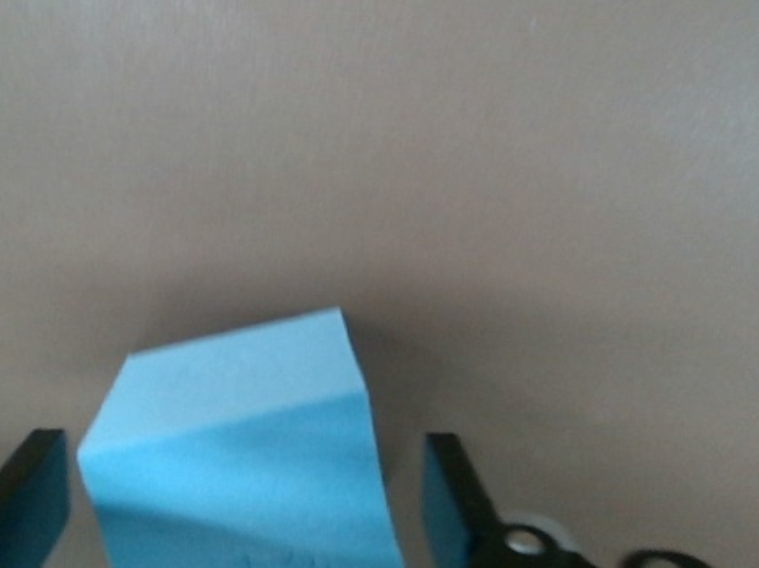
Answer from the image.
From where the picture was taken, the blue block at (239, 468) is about 0.139 m away.
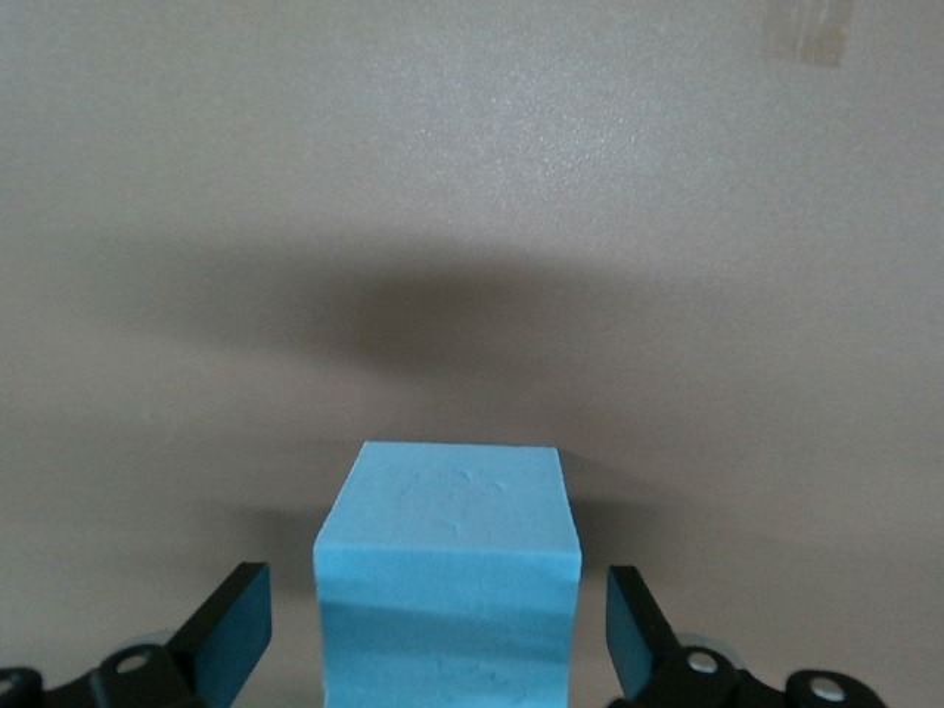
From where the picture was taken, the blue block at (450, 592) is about 0.129 m away.
